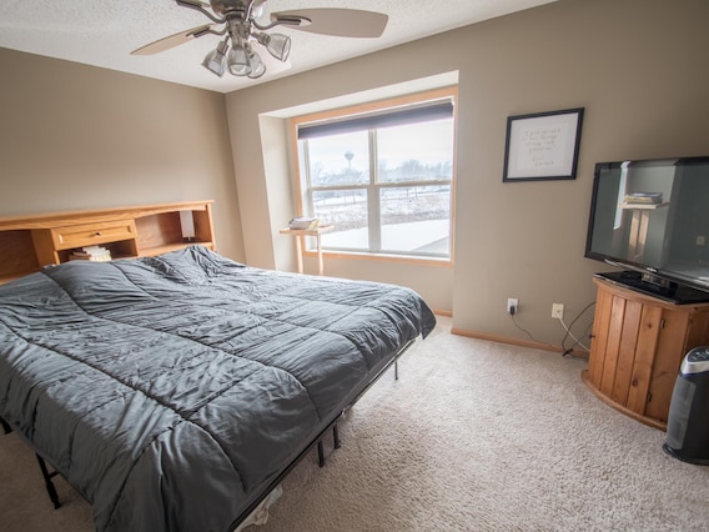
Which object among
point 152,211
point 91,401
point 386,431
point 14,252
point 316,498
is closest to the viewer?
point 91,401

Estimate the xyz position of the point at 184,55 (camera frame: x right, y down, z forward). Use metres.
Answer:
(-1.35, -1.66, 2.66)

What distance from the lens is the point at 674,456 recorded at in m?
1.71

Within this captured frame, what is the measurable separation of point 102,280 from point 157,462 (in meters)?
1.77

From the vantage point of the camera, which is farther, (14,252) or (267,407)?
(14,252)

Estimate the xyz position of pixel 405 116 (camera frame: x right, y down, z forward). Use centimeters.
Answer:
(49, -145, 337)

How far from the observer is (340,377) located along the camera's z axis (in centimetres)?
143

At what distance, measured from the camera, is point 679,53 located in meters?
2.03

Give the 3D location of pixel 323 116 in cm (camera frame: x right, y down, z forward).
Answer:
(-35, -166, 381)

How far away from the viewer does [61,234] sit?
2397mm

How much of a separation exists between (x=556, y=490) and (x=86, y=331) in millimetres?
2390

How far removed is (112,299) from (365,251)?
2581mm

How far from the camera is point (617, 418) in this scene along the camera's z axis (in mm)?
1978

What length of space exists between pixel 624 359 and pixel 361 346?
1.54 m

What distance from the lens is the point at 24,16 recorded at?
1.93m

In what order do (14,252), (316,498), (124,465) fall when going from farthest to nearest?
(14,252) → (316,498) → (124,465)

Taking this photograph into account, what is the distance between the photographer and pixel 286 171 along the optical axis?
13.6 feet

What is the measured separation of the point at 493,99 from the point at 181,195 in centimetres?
299

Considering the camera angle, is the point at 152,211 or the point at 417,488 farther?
the point at 152,211

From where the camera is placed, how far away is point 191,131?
3.51m

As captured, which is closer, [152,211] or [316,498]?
[316,498]

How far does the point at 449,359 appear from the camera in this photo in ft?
8.79

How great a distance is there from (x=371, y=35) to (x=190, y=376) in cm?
176
